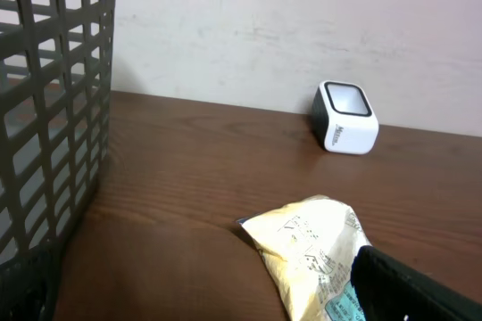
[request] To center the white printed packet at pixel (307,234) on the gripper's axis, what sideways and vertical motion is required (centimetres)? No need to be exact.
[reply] 9 to the right, 10 down
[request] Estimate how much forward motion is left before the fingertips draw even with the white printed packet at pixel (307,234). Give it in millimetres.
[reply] 137
